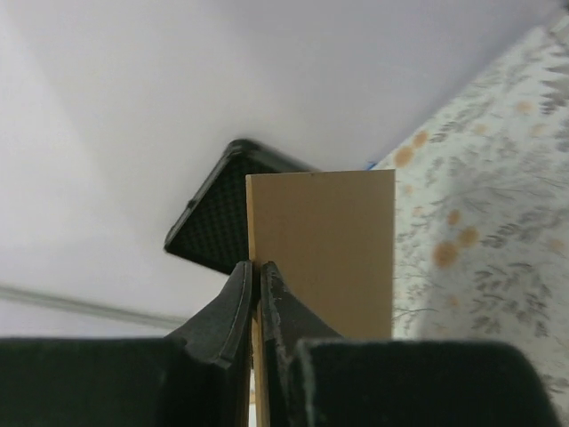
Measured from the camera, the farther of the spot at column 300, row 58 and the spot at column 459, row 394 is the spot at column 300, row 58.
Of the spot at column 24, row 204 and the spot at column 315, row 34, the lower depth value goes to the spot at column 315, row 34.
The spot at column 55, row 284 lies at roughly 98.7 centimetres from the camera.
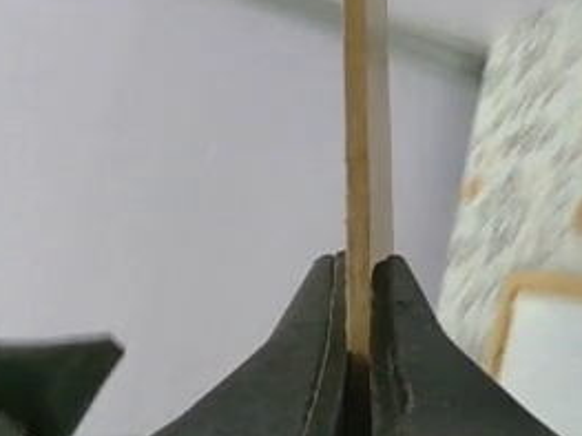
The spot at column 38, row 116 lies at roughly 97.5 centimetres from the camera.
